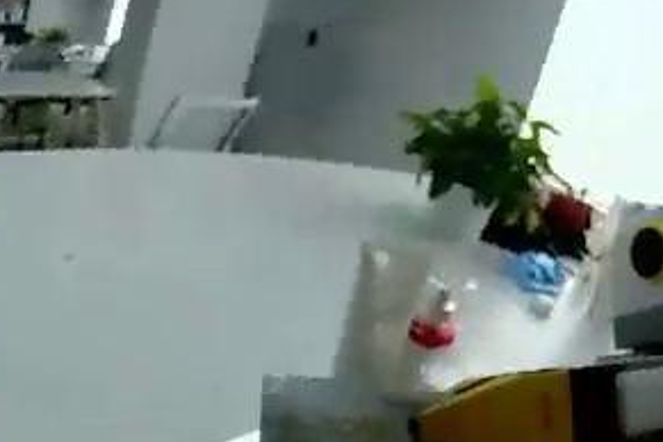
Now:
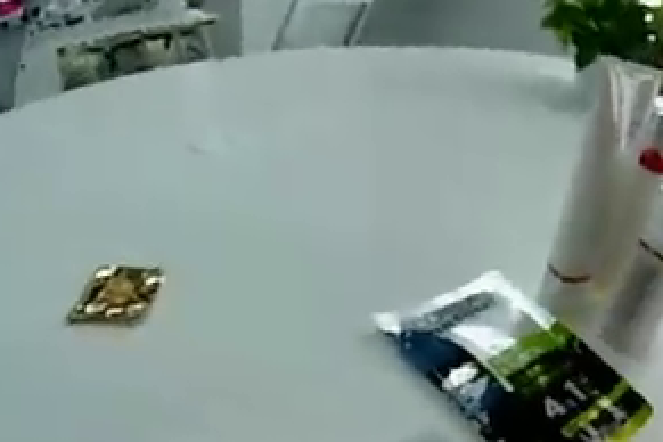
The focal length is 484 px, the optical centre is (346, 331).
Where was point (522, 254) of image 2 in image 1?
hidden
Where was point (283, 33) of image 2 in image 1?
[160, 131]
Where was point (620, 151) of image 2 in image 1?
[380, 330]
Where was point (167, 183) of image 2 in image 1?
out of view
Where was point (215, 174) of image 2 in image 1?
[40, 290]
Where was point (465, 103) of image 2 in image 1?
[306, 231]
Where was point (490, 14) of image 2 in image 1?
[376, 127]
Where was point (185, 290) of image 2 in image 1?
out of view
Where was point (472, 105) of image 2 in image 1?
[312, 234]
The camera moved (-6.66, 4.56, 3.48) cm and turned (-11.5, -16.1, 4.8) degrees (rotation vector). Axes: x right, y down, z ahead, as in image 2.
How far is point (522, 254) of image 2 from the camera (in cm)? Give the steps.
Same point in image 1: hidden, so can't triangulate
Depth by eye ≈ 39.1 cm
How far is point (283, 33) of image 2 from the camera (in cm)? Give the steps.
Same point in image 1: (160, 131)
Lens distortion: too large to triangulate
Depth by eye ≈ 103.7 cm
